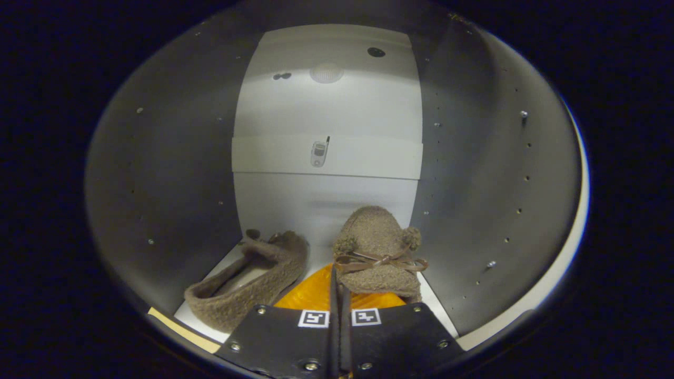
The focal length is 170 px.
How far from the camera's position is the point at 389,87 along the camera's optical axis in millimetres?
245

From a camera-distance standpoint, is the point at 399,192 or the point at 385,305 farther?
the point at 399,192

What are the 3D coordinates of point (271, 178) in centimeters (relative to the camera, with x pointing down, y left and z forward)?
(-3.6, 12.3, 28.6)

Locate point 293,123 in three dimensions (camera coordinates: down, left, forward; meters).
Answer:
(-0.142, 0.081, 0.262)

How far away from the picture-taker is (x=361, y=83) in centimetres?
24.4

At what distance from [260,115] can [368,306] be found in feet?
1.112

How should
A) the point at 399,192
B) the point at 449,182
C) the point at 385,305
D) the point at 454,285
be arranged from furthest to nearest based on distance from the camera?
the point at 399,192
the point at 449,182
the point at 454,285
the point at 385,305

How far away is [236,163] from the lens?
27.4 cm

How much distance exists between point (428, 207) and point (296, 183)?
0.728 feet

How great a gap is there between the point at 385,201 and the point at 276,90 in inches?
12.25

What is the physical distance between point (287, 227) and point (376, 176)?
19.8cm

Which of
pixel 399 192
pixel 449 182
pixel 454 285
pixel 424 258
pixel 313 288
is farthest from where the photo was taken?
pixel 399 192

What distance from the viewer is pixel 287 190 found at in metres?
0.293

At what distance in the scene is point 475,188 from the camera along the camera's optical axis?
0.142 metres

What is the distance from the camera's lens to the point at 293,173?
0.285 meters

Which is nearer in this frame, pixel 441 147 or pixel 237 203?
pixel 441 147

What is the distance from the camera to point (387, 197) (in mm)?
297

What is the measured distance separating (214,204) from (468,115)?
38.7 centimetres

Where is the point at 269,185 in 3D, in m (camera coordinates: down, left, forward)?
(-0.023, 0.128, 0.290)

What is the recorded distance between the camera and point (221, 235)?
244 millimetres

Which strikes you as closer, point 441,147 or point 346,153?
point 441,147

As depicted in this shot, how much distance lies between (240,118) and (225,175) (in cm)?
12.6

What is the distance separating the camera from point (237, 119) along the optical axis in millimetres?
252
